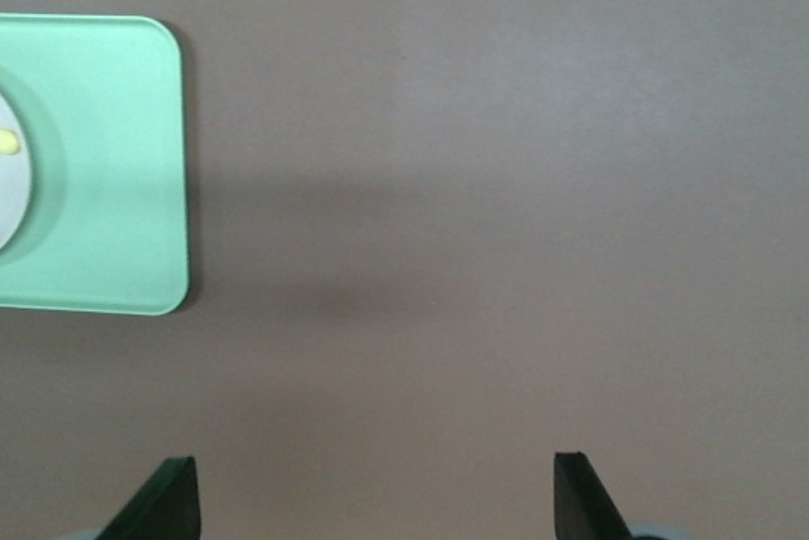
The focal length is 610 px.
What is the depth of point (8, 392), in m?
0.598
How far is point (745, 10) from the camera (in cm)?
48.8
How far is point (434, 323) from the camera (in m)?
0.554
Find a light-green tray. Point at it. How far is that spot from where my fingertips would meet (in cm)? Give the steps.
Where the fingertips would meet: at (377, 463), depth ≈ 16.4 cm
Light-green tray: at (91, 88), depth ≈ 53.5 cm
Forward = object depth − fingertip depth = 53.5 − 16.4 = 37.1 cm
Right of the fingertips ≈ -27.9 cm
Down from the fingertips ≈ -19.8 cm
Total distance = √(forward² + right² + down²) = √(37.1² + (-27.9)² + (-19.8)²) = 50.5 cm
